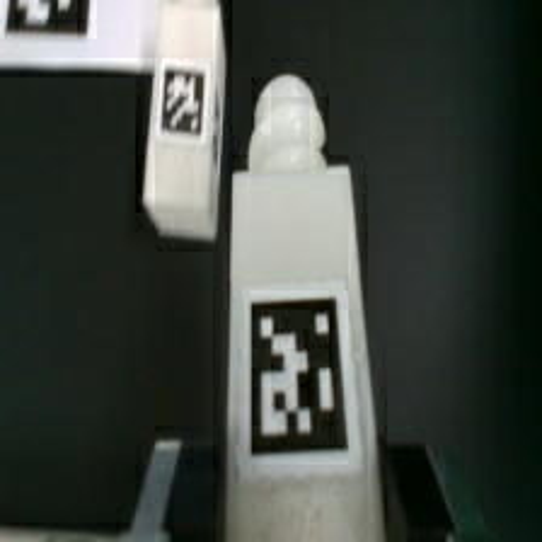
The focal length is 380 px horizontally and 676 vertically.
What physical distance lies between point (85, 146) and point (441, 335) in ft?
0.657

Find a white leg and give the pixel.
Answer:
(296,291)

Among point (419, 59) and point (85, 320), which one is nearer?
point (85, 320)

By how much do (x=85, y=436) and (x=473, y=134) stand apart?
0.226m

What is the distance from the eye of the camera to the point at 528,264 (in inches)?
8.21

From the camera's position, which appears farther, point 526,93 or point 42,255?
point 526,93

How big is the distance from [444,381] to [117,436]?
0.167 meters

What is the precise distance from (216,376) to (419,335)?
0.108 m

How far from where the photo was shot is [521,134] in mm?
219

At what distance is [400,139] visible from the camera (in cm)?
21.6

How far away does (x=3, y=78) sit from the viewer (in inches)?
8.42

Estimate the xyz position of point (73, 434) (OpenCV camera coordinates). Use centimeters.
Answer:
(-10.0, 4.7, 19.0)

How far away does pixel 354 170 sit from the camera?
213 millimetres

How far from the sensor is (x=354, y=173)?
213 millimetres

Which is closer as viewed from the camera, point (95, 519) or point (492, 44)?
point (95, 519)

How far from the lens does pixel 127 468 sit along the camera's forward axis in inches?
7.44

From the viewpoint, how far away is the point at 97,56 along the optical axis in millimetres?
217

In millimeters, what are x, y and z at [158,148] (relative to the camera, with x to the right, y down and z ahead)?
(-55, -31, 180)
